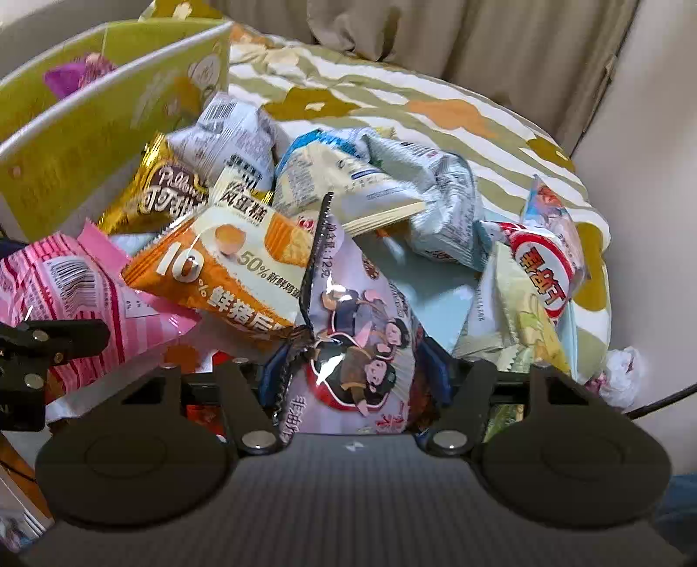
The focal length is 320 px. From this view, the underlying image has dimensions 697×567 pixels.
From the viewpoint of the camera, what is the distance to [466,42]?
102.1cm

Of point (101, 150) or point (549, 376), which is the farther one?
point (101, 150)

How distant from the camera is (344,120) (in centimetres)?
69.8

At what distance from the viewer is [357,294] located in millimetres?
118

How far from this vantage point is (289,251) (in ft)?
0.57

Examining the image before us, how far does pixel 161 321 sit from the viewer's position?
144 millimetres

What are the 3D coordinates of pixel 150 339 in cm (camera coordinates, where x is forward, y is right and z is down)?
(13.9, -10.3, 3.5)

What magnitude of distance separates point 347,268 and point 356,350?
0.102ft

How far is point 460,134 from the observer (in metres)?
0.78

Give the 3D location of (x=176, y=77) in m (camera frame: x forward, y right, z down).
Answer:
(0.226, -0.162, -0.176)

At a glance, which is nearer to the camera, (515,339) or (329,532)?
(329,532)

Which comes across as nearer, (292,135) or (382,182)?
(382,182)

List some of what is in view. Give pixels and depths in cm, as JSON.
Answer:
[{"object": "grey cartoon-print snack bag", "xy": [362, 340], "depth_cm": 11.0}, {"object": "red-and-white bag", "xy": [545, 271], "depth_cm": 20.1}]

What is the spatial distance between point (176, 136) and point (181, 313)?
0.492ft

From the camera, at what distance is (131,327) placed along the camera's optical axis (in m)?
0.13

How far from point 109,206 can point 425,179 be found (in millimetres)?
274

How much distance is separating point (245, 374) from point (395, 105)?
2.940ft

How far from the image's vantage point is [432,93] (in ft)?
2.94
